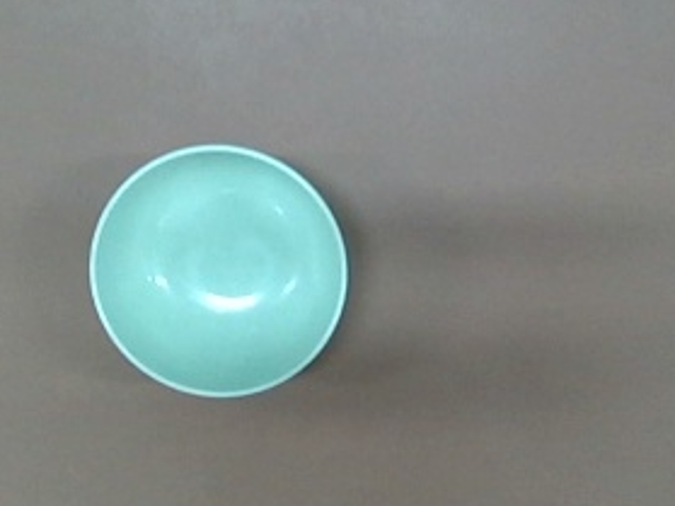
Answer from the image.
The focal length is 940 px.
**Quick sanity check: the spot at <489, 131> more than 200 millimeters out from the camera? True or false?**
True.

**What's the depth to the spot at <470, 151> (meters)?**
0.531

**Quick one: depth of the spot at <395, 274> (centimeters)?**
54.6

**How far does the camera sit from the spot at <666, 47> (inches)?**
20.4

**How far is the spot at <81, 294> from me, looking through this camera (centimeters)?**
55.1

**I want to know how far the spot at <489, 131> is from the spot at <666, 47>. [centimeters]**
10.8

